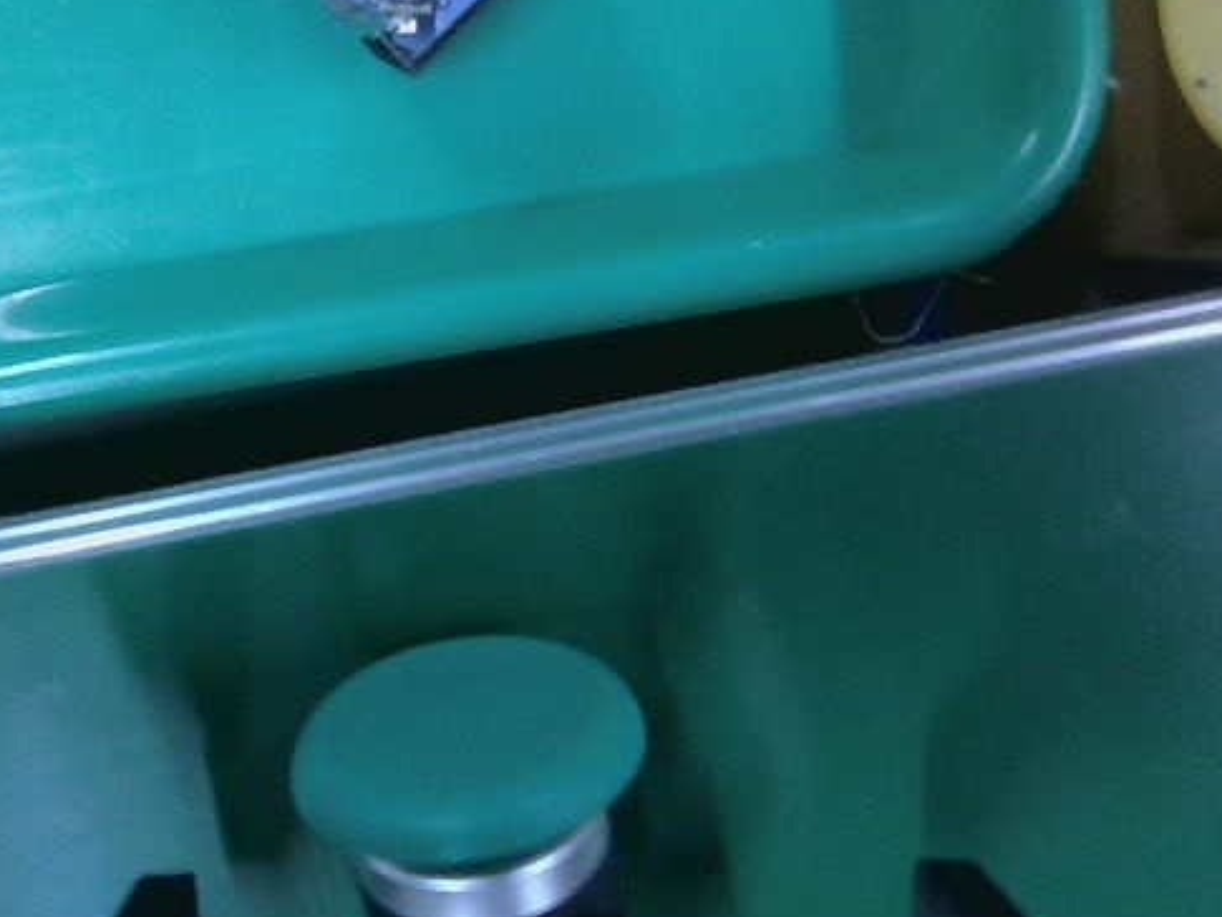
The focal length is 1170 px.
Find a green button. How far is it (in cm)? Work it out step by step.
Pixel: (459, 754)
Edge pixels: (296, 753), (641, 753)
Span in the image = 641 - 296 = 345 px
Physical span ≈ 4.0 cm
Distance from the camera = focal length · physical span / span in the image = 1170 · 4.0 / 345 = 13.6 cm
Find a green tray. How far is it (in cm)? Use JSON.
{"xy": [21, 142], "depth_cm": 19.5}
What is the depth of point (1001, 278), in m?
0.204
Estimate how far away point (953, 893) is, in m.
0.134
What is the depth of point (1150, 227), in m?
0.204
